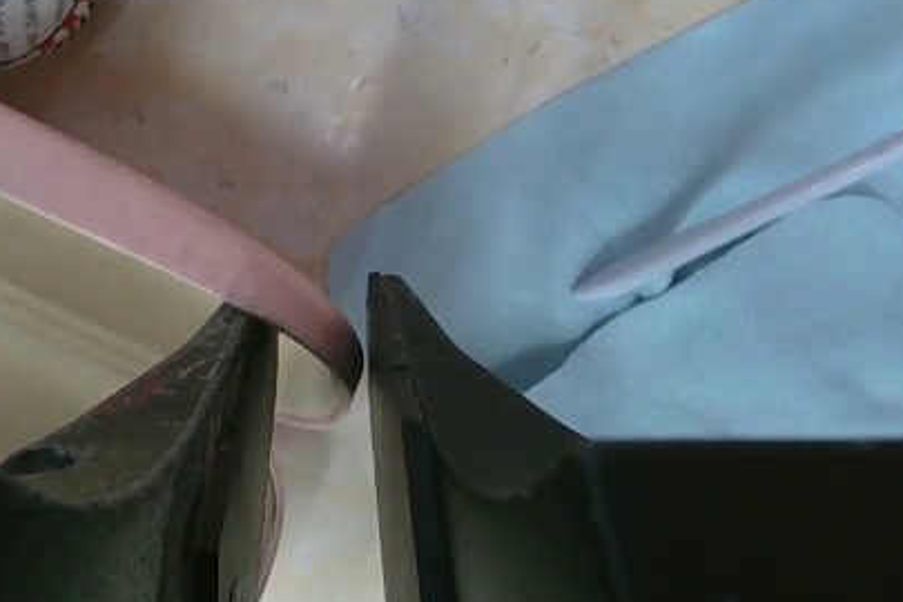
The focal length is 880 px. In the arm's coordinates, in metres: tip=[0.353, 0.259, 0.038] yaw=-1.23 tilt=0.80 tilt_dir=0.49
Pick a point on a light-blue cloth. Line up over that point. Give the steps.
Light-blue cloth: pixel (895, 311)
Where the gripper would land: (325, 290)
Gap right in the picture ~ 0.100 m
Gap up in the picture ~ -0.005 m
Picture right, in the arm's axes = (cos(yaw), sin(yaw)) = (cos(-1.23), sin(-1.23)) = (0.334, -0.942)
Picture up, in the arm's axes = (-sin(yaw), cos(yaw)) = (0.942, 0.334)
Move = gap right * picture right + gap up * picture up = 0.100 * (0.334, -0.942) + (-0.005) * (0.942, 0.334) = (0.029, -0.096) m
Target = tip + move = (0.353, 0.259) + (0.029, -0.096) = (0.382, 0.163) m
Distance to move = sqrt(0.029**2 + (-0.096)**2) = 0.100 m
Lined up before the move (within 0.02 m)? 0.100 >= 0.02, so no
